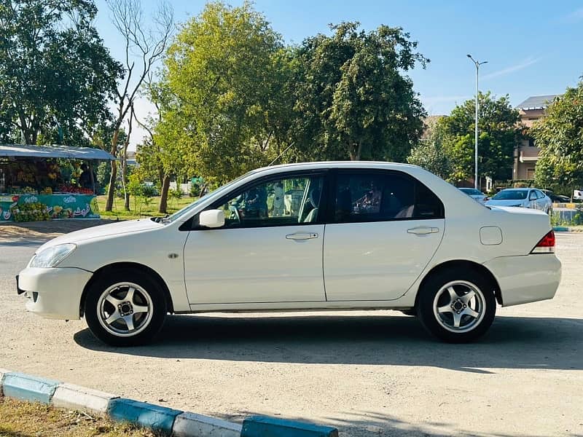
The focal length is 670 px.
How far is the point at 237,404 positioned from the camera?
475 centimetres

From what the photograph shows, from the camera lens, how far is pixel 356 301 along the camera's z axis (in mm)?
6508

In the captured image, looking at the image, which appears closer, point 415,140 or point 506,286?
point 506,286

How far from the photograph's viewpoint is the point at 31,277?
642cm

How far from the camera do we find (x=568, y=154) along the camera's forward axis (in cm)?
2745

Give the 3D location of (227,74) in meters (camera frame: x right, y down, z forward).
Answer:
(-3.09, -6.98, 32.41)

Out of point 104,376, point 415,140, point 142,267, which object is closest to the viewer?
point 104,376

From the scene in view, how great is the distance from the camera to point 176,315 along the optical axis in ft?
27.1

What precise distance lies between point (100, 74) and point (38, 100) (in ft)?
12.3

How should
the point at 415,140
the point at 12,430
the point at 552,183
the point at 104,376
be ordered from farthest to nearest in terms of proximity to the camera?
the point at 552,183
the point at 415,140
the point at 104,376
the point at 12,430

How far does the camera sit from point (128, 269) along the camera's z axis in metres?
6.40

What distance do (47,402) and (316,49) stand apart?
36.7 m

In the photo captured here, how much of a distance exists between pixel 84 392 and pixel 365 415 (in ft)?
6.27

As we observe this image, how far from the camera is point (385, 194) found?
668cm

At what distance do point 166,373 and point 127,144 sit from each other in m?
39.9

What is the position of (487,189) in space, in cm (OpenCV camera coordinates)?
(2131, -320, 7250)

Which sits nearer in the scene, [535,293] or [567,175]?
[535,293]

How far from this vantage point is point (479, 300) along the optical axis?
6.57 meters

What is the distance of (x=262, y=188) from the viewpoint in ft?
21.8

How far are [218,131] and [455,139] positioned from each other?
41837mm

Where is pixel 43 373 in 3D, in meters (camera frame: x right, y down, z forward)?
(-2.06, 1.28, 5.54)

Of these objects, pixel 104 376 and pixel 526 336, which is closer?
pixel 104 376

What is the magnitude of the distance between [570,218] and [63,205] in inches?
793
